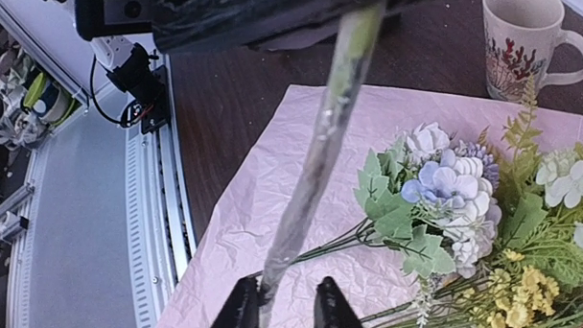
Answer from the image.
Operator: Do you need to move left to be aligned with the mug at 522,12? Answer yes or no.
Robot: No
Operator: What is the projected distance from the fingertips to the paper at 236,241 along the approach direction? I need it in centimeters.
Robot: Roughly 22.5 cm
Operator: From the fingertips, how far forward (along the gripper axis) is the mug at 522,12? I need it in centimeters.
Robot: Roughly 25.6 cm
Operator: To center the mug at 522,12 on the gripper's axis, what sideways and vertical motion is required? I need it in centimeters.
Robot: 27.9 cm to the right, 8.0 cm up
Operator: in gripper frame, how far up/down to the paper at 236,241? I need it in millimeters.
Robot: 208 mm down
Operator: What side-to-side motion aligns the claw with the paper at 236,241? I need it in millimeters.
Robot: 58 mm to the left
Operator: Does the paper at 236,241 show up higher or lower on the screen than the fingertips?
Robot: Higher
